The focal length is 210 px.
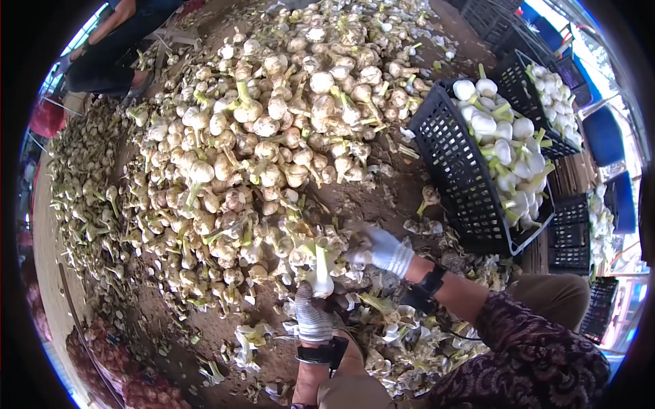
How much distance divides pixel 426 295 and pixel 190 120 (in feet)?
2.098

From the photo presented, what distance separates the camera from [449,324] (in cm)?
50.2

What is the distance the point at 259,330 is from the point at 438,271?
48.8cm

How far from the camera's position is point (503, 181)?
36.6 centimetres

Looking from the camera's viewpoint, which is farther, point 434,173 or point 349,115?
point 434,173

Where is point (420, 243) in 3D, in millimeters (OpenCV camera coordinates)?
(241, 83, 562)

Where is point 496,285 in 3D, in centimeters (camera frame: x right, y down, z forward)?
(52.6, 23.5, 51.2)

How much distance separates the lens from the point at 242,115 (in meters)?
0.395

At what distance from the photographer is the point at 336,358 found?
13.37 inches

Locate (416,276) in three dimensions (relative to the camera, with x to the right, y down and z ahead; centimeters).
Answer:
(14.0, 10.9, 33.8)

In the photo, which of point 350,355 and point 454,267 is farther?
point 454,267

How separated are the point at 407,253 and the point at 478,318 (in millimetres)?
187

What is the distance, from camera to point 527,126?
32.8 centimetres

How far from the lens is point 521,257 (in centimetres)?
54.7

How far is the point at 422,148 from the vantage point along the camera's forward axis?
1.884 feet

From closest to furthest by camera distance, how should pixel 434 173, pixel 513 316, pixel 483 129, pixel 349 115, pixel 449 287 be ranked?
1. pixel 513 316
2. pixel 449 287
3. pixel 483 129
4. pixel 349 115
5. pixel 434 173

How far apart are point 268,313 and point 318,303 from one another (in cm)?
24.3

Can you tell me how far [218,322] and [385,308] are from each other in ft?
1.599

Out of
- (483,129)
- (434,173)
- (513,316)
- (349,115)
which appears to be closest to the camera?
(513,316)

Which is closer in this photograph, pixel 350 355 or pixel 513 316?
pixel 513 316

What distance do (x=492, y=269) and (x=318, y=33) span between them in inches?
35.34

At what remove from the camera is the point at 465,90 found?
37.7 centimetres

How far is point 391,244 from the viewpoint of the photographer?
14.19 inches
